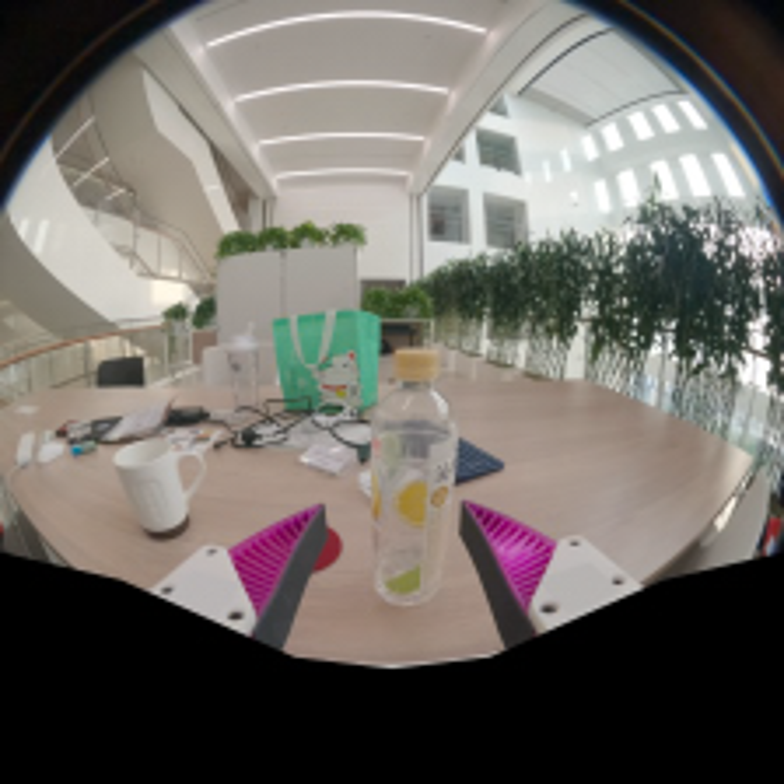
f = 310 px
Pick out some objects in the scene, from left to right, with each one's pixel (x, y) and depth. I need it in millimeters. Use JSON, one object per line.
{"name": "white mug", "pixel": [148, 474], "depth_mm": 245}
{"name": "green potted plant", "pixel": [176, 320], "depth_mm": 2841}
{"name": "green potted plant", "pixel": [204, 313], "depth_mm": 2980}
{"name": "green potted plant", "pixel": [236, 243], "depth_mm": 2728}
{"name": "green potted plant", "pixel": [271, 239], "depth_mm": 2812}
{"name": "green potted plant", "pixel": [302, 236], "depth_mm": 2879}
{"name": "green tote bag", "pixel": [323, 358], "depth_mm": 738}
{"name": "red round coaster", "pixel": [334, 544], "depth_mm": 312}
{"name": "green potted plant", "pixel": [341, 232], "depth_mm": 2941}
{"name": "green potted plant", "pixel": [379, 302], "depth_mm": 3118}
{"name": "clear plastic bottle", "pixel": [414, 439], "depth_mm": 187}
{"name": "green potted plant", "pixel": [414, 302], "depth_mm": 3146}
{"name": "green potted plant", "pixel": [439, 285], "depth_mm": 5189}
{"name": "dark blue notebook", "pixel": [470, 463], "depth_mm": 489}
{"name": "green potted plant", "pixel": [470, 274], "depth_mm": 4076}
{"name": "green potted plant", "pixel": [509, 271], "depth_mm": 3198}
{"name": "green potted plant", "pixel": [558, 285], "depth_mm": 2457}

